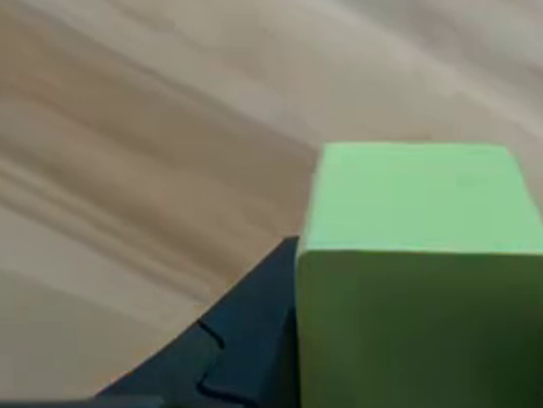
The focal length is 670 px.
Q: Range to the spot at x=478, y=310 (m)?
A: 0.076m.
Q: Which of these is closer to the viewer: the spot at x=336, y=79 or the spot at x=443, y=338?
A: The spot at x=443, y=338.
Q: quick q: the spot at x=7, y=46 farther from cam than the spot at x=317, y=336?
A: Yes.
Q: Say the depth of the spot at x=62, y=198. Answer in m.
A: 0.210m.
Q: Give me the depth of the spot at x=457, y=202. Answer in m.
A: 0.085m.
